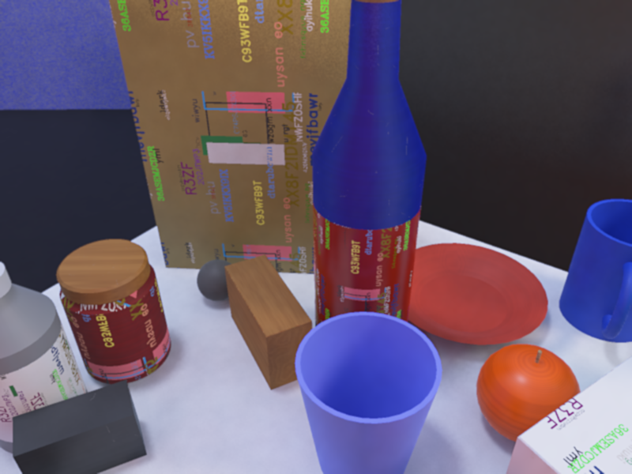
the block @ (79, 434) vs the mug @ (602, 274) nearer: The block
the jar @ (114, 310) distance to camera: 15.6 inches
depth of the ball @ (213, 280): 19.7 inches
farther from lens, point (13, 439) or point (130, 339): Point (130, 339)
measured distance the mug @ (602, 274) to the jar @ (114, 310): 15.2 inches
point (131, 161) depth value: 94.2 inches
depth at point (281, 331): 16.1 inches
